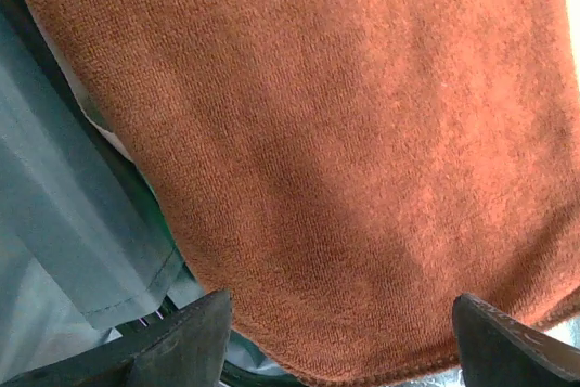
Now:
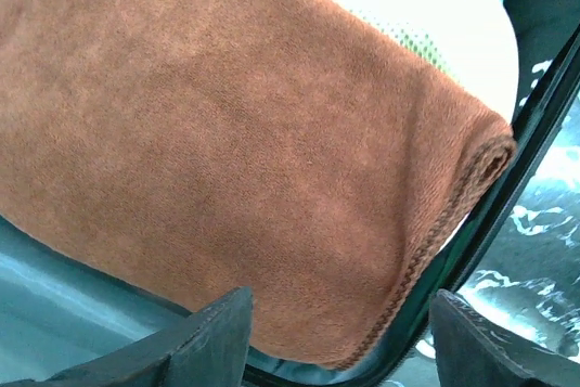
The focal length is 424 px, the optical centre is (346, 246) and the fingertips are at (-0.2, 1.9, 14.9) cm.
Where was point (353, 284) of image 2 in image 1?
[401, 322]
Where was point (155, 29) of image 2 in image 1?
out of view
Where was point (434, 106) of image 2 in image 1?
out of view
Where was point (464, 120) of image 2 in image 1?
out of view
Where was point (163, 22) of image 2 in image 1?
out of view
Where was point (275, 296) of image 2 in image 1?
[313, 283]
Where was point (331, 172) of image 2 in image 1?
[458, 204]
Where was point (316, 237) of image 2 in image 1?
[405, 256]
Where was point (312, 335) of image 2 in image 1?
[314, 340]
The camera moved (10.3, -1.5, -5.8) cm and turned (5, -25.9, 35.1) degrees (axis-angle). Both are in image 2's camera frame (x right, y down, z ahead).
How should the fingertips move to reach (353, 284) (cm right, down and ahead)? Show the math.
Same point in image 1: (401, 322)
Lens distortion: small
Without the rotation = (401, 322) rotated by (-5, 25.9, -35.1) degrees = (672, 256)
Parallax in x = 672 - 353 = 319 px
Pixels from centre = 672 - 346 = 326 px
Depth = (focal length · move right - pixels from centre · move ahead) / parallax = (424 · 10.3 - 326 · (-5.8)) / 319 = (4367.2 - (-1890.8)) / 319 = 6258 / 319 = 19.6 cm
Right of the camera = (x - centre x) · depth / focal length = (353 - 346) · 19.6 / 424 = 0.3 cm
Down from the camera = (y - centre y) · depth / focal length = (284 - 246) · 19.6 / 424 = 1.8 cm
Offset = (right, down, depth) - fingertips = (0.3, 1.8, 19.6) - (-0.2, 1.9, 14.9) = (0.5, -0.1, 4.7) cm
Between the fingers? no
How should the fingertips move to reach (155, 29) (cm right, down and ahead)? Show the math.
Same point in image 1: out of view, so can't triangulate
Estimated depth ≈ 20.5 cm
Right of the camera = (x - centre x) · depth / focal length = (155 - 346) · 20.5 / 424 = -9.2 cm
Down from the camera = (y - centre y) · depth / focal length = (29 - 246) · 20.5 / 424 = -10.5 cm
Offset = (right, down, depth) - fingertips = (-9.2, -10.5, 20.5) - (-0.2, 1.9, 14.9) = (-9.0, -12.4, 5.6) cm
Between the fingers? no
